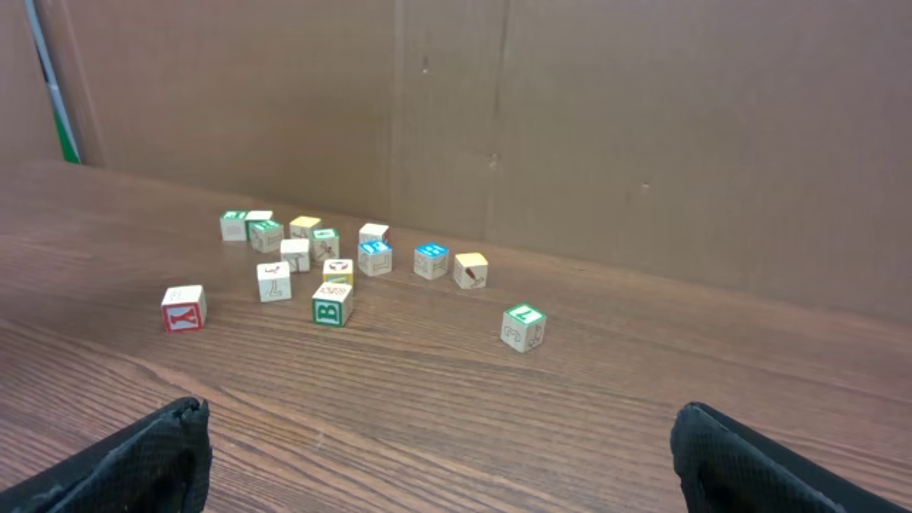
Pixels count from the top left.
Input: Which direction, left or right, would the wooden cube at (334,297) need to go to end up on the other side of the small cube at (185,298) as seen by the camera?
Output: left
Input: An arrow drawn on the photo from the small cube at (185,298) to the teal-faced cube at (432,255) points which way horizontally, left or right?
Output: right
